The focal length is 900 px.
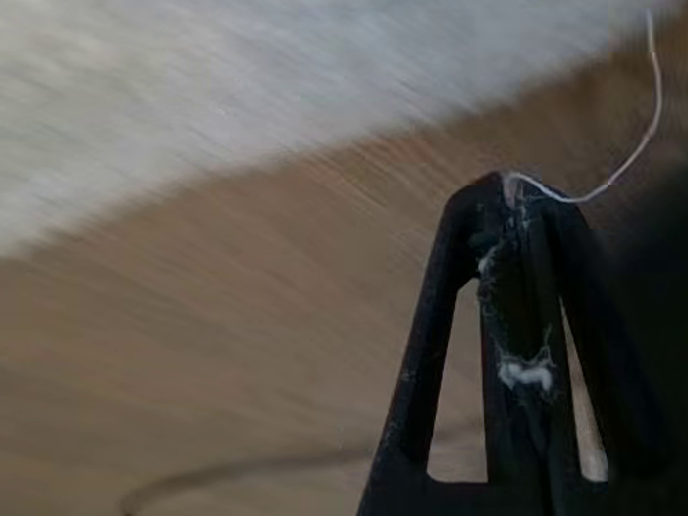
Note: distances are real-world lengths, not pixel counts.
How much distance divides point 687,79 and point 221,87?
0.726ft

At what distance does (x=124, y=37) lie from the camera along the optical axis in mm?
331

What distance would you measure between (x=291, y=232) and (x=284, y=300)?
0.077 metres

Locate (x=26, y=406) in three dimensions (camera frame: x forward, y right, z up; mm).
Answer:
(636, -214, -101)

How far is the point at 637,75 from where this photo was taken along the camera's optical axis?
41.0 cm

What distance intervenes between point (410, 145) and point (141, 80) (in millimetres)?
135

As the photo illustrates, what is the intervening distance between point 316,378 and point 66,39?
37.9cm

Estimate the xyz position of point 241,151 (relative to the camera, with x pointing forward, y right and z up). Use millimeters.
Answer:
(395, -43, 46)

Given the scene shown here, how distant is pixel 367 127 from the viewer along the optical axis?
39.5 centimetres

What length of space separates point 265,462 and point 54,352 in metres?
0.280

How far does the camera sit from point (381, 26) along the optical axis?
13.23 inches

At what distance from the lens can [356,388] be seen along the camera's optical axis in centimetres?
68.5

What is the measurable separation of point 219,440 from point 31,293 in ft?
0.926

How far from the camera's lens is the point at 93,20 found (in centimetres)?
32.3

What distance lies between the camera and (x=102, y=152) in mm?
387

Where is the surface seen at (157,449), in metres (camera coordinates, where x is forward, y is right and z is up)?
(0.738, -0.146, -0.153)

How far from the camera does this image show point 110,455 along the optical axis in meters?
0.737

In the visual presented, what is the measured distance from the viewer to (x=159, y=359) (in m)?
0.601
